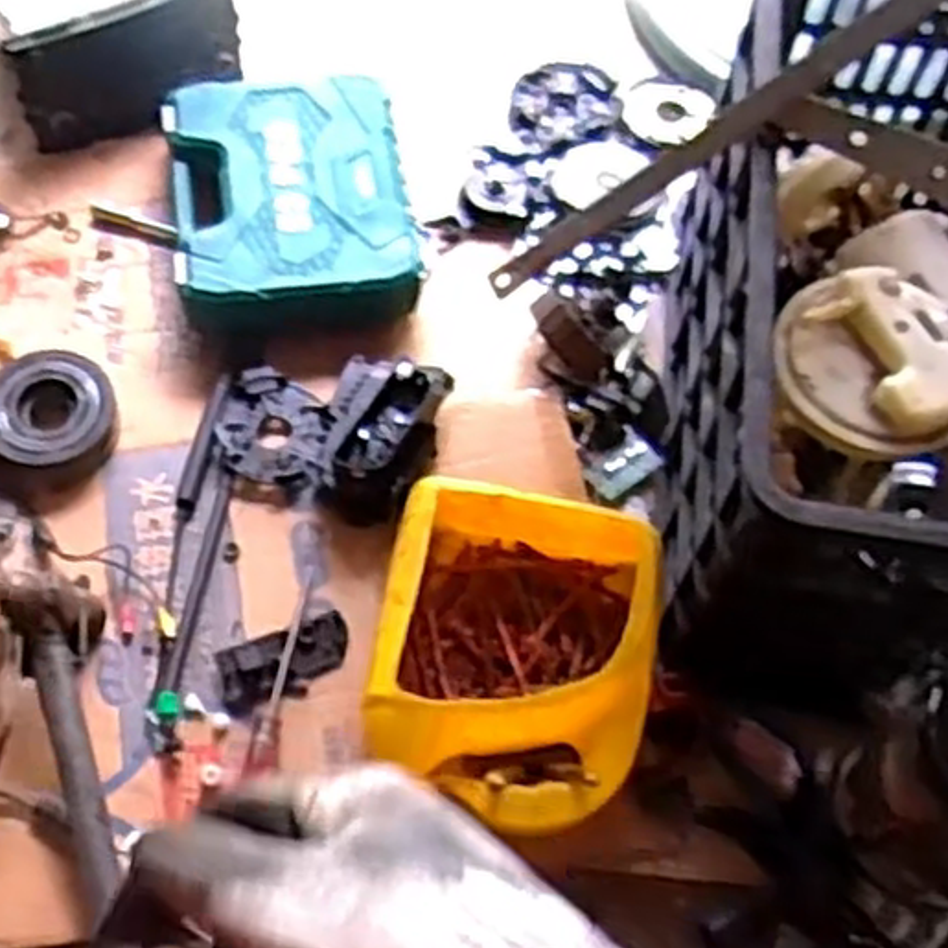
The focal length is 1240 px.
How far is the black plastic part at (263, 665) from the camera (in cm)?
87.1
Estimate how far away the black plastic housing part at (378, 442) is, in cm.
92.7
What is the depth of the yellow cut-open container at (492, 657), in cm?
82.5
